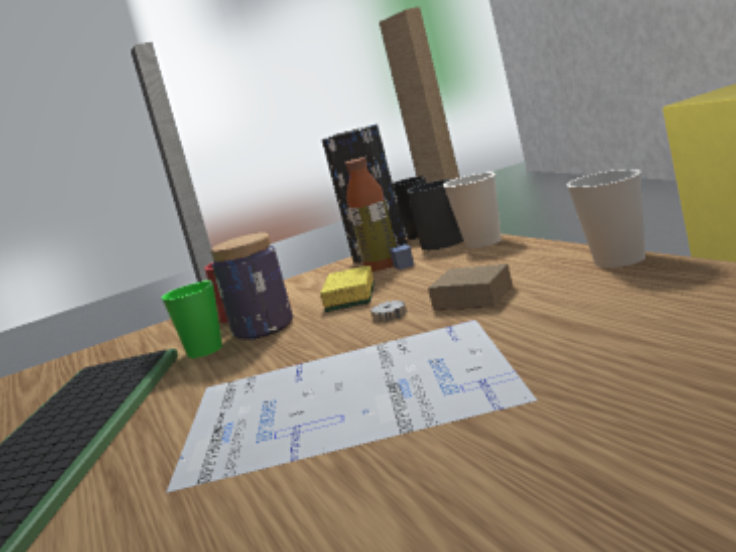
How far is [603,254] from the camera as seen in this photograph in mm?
832

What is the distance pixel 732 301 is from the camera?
66.4 centimetres

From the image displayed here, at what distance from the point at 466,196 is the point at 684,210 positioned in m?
1.576

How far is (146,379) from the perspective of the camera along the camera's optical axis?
800 mm

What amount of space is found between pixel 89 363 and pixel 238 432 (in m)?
0.425

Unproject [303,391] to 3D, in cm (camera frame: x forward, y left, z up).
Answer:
(69.6, 6.3, -11.1)

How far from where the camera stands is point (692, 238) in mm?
2362

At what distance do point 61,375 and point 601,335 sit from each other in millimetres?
688

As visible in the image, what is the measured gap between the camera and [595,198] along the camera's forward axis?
0.804 meters

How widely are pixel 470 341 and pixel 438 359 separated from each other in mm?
45

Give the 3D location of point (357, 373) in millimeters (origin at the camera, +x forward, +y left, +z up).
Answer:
(708, 11, -94)

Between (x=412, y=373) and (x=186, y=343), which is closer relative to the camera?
(x=412, y=373)

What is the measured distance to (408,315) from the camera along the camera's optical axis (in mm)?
844

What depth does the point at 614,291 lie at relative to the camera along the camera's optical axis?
2.493 ft

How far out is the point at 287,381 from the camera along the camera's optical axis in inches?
28.79

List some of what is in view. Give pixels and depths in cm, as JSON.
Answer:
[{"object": "jar", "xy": [251, 287], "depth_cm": 87.5}, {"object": "cup", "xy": [611, 216], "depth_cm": 80.7}, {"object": "keyboard", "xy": [1, 500], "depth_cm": 58.2}]
